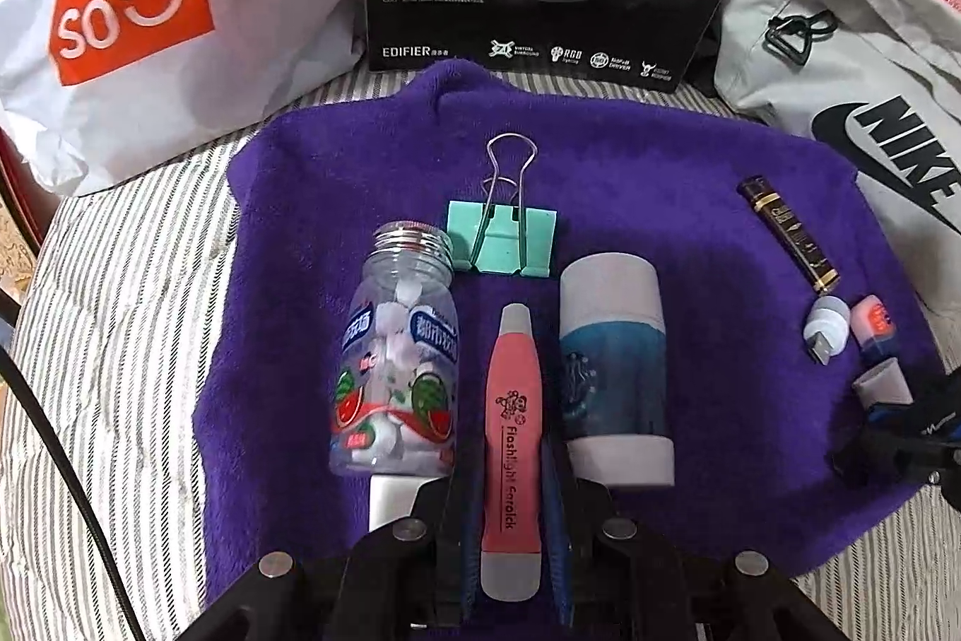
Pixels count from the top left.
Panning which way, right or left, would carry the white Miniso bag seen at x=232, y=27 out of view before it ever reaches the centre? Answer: right
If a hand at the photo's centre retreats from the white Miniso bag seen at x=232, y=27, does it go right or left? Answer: right
